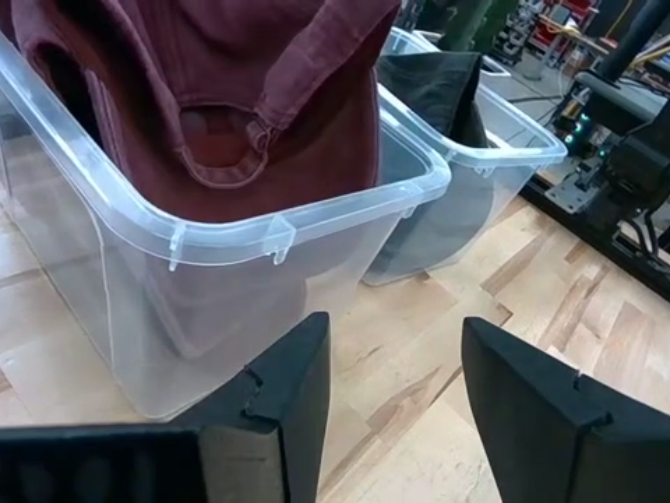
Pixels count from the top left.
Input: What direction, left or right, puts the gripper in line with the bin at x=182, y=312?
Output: left
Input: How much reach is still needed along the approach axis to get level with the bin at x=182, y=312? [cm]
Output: ~6.3 cm
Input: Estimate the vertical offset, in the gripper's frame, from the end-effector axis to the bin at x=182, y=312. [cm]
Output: down 2.6 cm
